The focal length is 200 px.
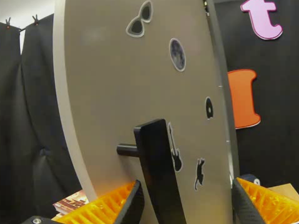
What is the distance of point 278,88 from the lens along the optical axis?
67.1cm

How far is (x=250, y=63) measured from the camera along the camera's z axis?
0.70 m

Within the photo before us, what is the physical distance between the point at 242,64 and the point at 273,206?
0.74 metres

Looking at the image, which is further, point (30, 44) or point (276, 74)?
point (30, 44)

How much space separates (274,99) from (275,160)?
11.60 inches

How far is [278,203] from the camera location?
88 millimetres

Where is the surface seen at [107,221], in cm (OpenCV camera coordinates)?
(-2.6, 6.8, 9.5)

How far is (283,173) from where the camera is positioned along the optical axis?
0.70 m

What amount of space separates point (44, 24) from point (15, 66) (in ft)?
1.07

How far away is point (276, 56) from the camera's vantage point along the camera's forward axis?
65.6 cm

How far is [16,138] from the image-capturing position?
991 millimetres

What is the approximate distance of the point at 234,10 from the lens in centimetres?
68.9

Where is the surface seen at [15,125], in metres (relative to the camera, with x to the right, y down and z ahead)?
(-0.781, 0.104, 0.998)

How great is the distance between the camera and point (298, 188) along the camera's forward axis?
67.4 cm

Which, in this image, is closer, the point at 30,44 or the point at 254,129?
the point at 254,129

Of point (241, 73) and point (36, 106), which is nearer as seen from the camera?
point (241, 73)

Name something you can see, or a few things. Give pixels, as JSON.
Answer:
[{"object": "handle", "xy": [161, 184]}, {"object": "door", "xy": [118, 72]}]
